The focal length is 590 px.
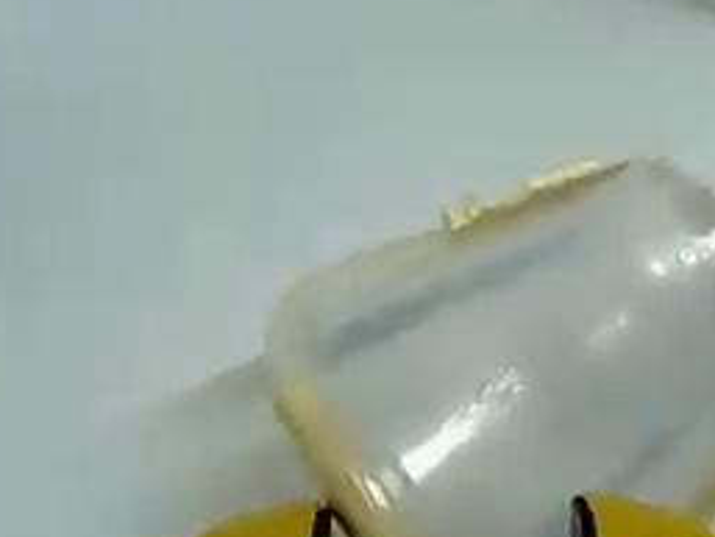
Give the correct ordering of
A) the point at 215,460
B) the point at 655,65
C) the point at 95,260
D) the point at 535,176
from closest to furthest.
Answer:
1. the point at 215,460
2. the point at 95,260
3. the point at 535,176
4. the point at 655,65

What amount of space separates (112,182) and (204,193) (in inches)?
1.51

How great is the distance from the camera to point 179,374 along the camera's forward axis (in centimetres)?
19.1

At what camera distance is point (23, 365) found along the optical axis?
0.582 feet

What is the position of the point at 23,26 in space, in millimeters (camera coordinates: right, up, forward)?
(-173, 113, 242)

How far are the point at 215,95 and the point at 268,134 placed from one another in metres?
0.032

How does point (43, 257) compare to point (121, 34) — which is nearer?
point (43, 257)

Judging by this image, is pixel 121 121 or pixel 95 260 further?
pixel 121 121

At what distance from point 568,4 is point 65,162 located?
33.8cm

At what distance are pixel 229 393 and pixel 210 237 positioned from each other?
59 millimetres

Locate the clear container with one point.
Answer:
[538, 377]

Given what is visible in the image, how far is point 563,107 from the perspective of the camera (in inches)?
12.03

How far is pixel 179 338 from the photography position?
0.646ft

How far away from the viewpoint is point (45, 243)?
19.9cm

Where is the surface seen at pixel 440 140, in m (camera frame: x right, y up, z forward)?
(0.038, 0.060, 0.269)

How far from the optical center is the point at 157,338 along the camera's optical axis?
19.5cm

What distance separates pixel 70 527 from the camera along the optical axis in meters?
0.158

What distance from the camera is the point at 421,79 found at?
0.940 feet
